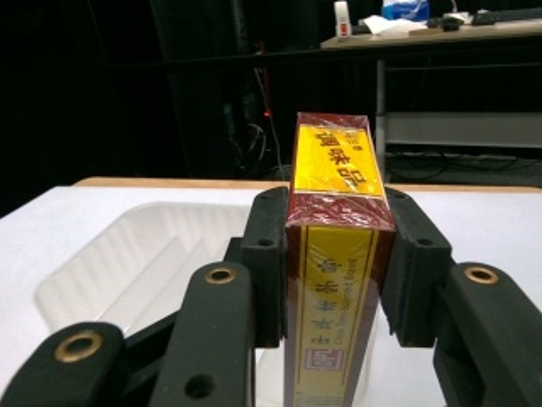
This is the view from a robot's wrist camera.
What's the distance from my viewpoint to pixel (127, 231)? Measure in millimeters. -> around 340 mm
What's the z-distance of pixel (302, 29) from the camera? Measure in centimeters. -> around 171.2 cm
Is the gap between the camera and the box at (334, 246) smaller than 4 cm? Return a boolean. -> false
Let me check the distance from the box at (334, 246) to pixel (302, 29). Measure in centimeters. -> around 183.7 cm
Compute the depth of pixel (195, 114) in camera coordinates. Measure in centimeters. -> around 161.2 cm
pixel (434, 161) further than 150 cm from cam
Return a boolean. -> true
